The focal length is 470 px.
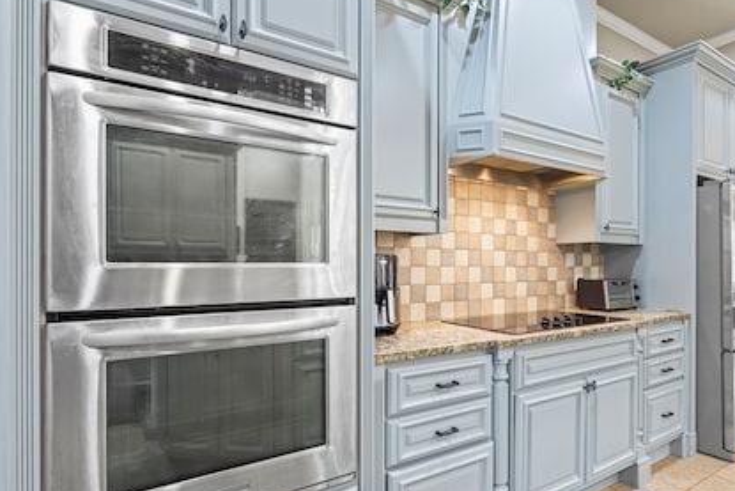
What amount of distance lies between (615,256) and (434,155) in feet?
6.37

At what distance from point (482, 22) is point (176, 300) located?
1856 millimetres

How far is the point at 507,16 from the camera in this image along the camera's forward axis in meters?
2.23

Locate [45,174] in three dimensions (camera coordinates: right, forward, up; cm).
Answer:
(-68, 117, 15)

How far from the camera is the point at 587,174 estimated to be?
2.52m

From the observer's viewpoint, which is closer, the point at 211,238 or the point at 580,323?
the point at 211,238

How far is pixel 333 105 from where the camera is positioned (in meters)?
1.49

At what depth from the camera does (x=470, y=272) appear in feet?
8.66

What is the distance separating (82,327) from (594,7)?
3.05 metres

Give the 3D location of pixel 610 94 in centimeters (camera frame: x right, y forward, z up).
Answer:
(151, 276, 93)

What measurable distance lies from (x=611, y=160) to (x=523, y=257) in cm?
82

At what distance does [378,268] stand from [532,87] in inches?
46.9

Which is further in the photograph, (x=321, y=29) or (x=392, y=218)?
(x=392, y=218)

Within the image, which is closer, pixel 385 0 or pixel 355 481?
pixel 355 481

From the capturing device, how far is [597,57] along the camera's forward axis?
8.66ft

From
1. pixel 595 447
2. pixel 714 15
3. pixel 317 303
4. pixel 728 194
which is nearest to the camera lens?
pixel 317 303

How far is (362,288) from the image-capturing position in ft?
5.05

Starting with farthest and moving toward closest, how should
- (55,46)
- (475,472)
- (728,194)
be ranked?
(728,194), (475,472), (55,46)

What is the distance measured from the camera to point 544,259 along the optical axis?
2.94m

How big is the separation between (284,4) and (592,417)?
2.13 m

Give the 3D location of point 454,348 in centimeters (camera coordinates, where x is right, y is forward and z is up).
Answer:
(33, 172, -38)

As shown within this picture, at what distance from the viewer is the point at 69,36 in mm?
1194

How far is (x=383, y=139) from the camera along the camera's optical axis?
1922 mm
